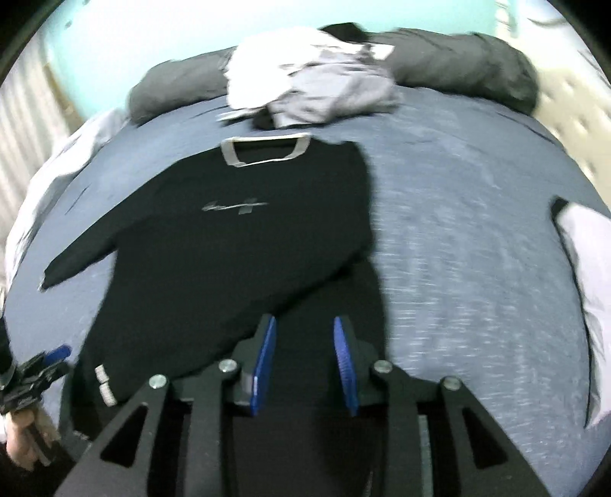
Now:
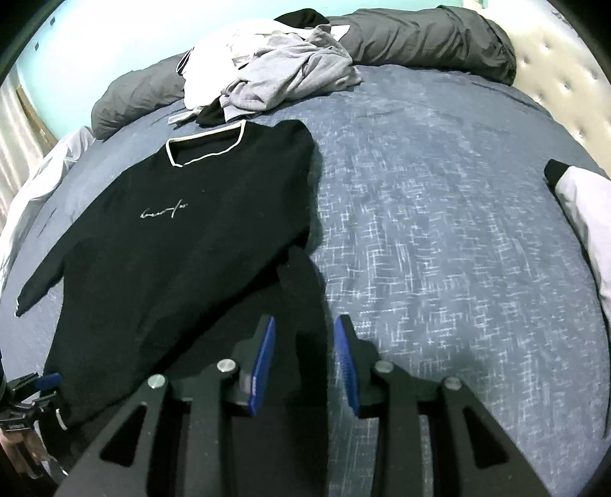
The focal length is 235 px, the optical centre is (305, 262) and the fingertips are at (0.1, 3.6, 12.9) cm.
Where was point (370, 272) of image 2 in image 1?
[413, 276]
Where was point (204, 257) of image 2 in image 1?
[267, 256]
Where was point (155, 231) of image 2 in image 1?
[214, 225]
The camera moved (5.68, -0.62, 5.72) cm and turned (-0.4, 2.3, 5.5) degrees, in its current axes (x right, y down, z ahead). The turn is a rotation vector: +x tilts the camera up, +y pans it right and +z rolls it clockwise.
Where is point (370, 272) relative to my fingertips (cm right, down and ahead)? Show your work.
Match in image 1: (413, 276)
Lens distortion: too large to triangulate
Depth by eye ≈ 19.3 cm
Right of the camera ≈ 5.5 cm
Down from the camera ≈ 0.8 cm
Offset = (right, down, depth) − fingertips = (5.5, 0.8, 19.3) − (0.1, 3.6, 12.9) = (5.4, -2.8, 6.4) cm
If I closed now, would that point be between the fingertips? no
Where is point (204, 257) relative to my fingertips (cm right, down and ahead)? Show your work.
Match in image 1: (267, 256)
Lens distortion: too large to triangulate
Depth by eye ≈ 20.9 cm
Right of the camera ≈ -9.6 cm
Down from the camera ≈ -0.5 cm
Offset = (right, down, depth) − fingertips = (-9.6, -0.5, 20.9) − (0.1, 3.6, 12.9) = (-9.7, -4.1, 8.0) cm
If I closed now, would that point be between the fingertips? no
